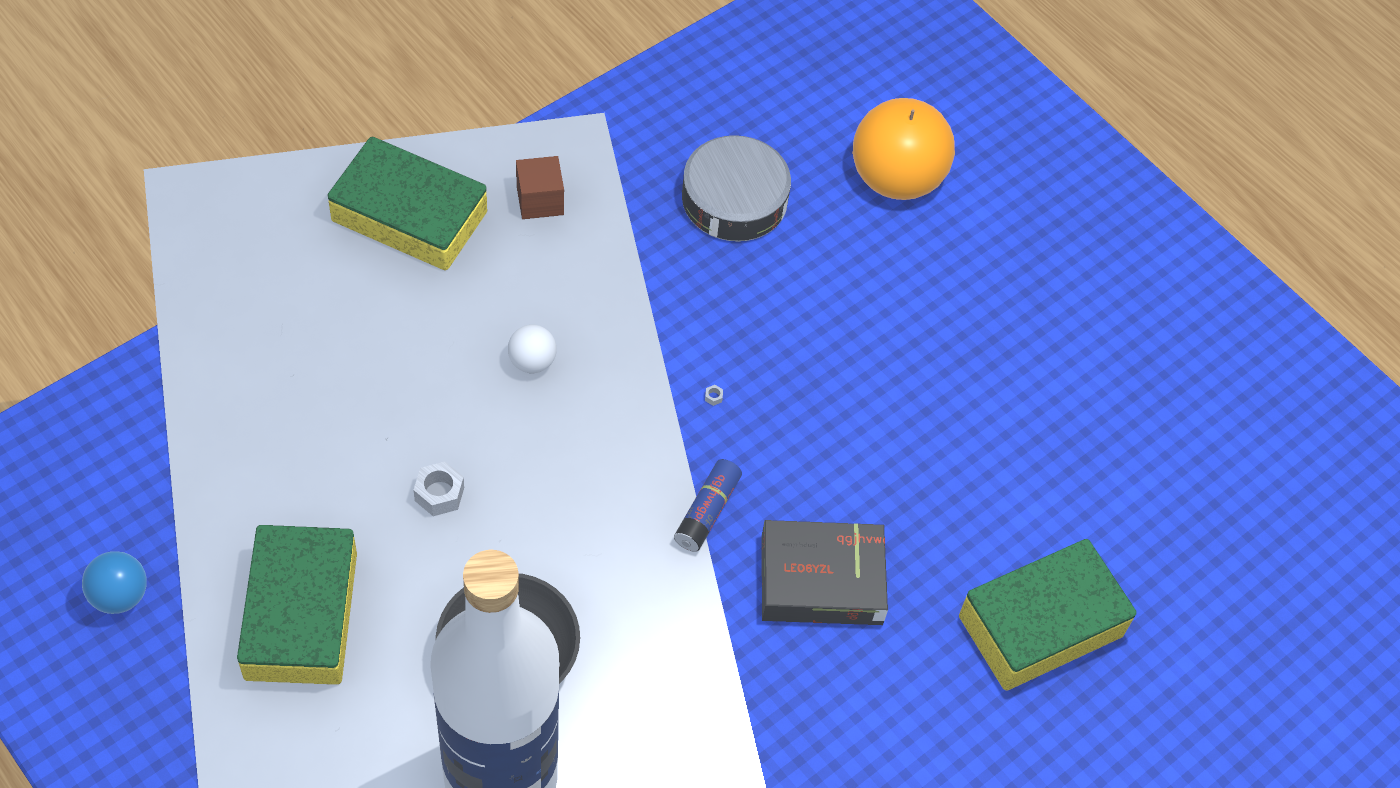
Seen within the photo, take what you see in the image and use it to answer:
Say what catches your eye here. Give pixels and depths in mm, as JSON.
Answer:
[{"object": "nut", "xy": [435, 476], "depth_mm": 1453}, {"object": "cube", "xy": [540, 187], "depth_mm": 1565}]

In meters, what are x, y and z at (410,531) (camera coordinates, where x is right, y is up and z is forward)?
(-0.207, -0.098, 1.439)

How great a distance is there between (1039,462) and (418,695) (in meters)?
0.491

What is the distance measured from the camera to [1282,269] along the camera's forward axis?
2376mm

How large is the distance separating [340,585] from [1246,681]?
638 mm

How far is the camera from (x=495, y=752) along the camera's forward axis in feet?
3.975

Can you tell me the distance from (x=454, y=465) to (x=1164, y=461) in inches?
20.91

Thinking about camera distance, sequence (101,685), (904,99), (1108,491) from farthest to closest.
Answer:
(904,99) → (1108,491) → (101,685)

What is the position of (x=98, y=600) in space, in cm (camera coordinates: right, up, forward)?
(-40.8, -14.0, 136.3)

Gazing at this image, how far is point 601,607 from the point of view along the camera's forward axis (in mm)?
1417

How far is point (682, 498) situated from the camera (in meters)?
1.468

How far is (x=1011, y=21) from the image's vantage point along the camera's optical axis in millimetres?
2554

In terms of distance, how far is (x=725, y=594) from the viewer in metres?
1.431

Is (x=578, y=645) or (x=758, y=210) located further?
(x=758, y=210)

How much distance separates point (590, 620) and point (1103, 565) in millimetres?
364

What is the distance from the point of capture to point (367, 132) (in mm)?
2393

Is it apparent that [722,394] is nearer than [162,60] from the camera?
Yes

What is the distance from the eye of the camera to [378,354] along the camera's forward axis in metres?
1.515
